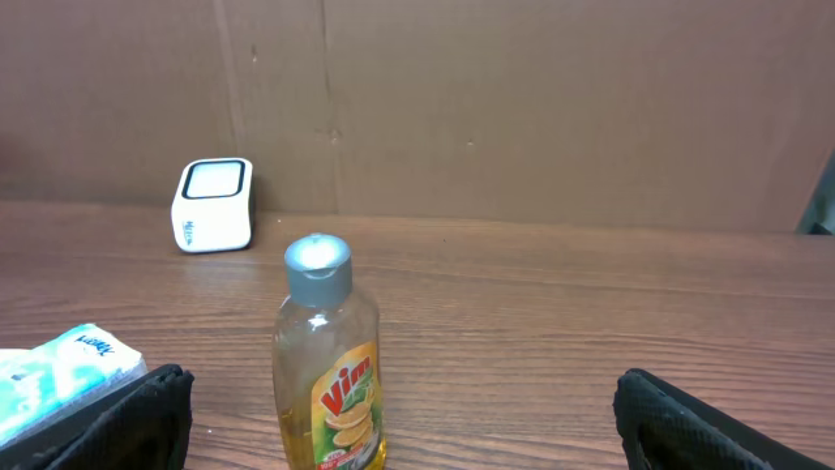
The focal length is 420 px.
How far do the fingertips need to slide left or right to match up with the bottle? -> 1.7in to the left
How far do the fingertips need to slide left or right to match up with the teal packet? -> 6.5in to the left
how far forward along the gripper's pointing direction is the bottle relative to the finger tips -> 3.5in
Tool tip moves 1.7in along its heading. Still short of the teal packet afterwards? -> yep
